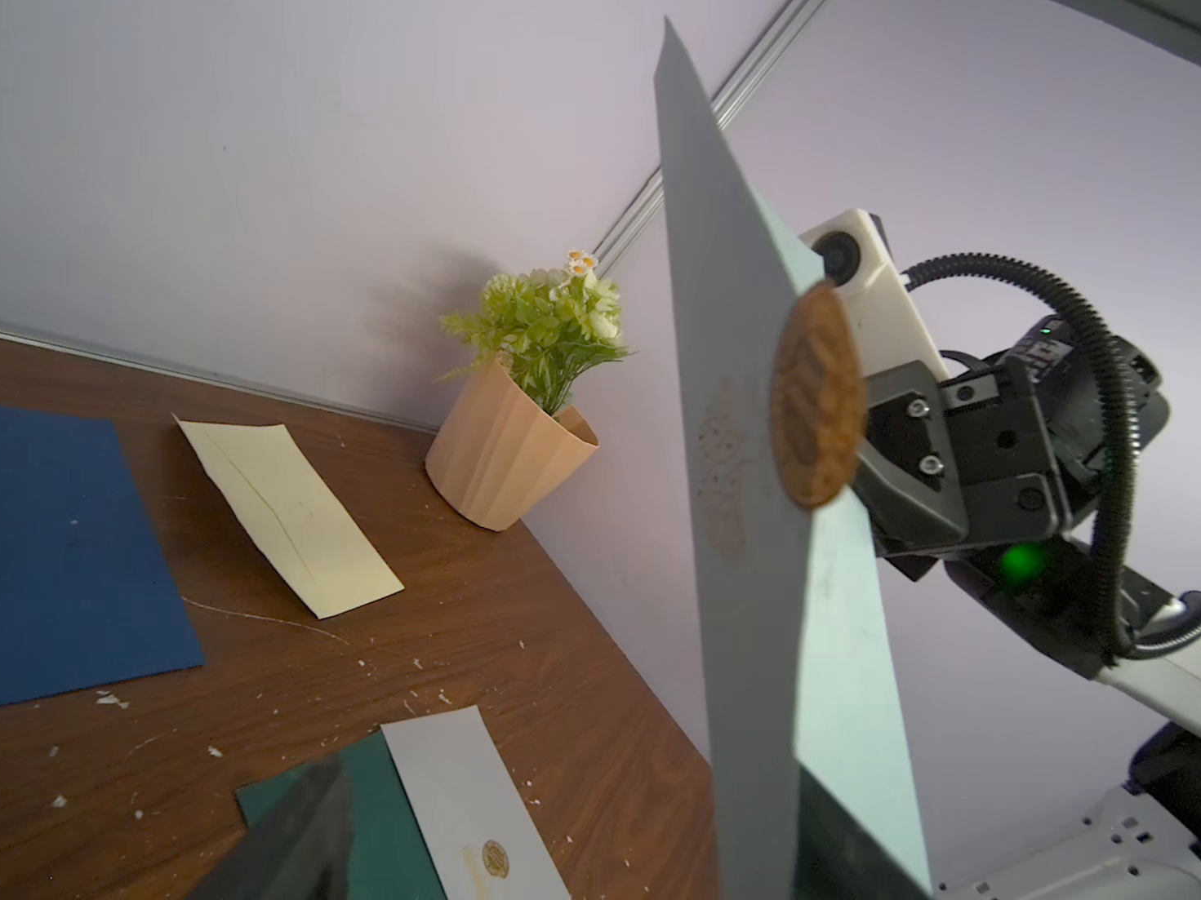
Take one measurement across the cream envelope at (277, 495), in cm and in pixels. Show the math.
Real size ≈ 20.9 cm
Edges: (223, 423), (360, 606)
Apparent size = sqrt((360 - 223)^2 + (606 - 423)^2) = 229 px
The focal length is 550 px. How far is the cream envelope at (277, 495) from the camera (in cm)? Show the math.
Depth = focal length * real size / apparent size = 550 * 20.9 / 229 = 50.2 cm
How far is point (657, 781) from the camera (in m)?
0.589
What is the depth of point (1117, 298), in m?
0.572
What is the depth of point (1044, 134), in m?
0.604
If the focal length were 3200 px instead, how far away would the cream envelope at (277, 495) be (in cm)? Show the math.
Depth = focal length * real size / apparent size = 3200 * 20.9 / 229 = 292.1 cm
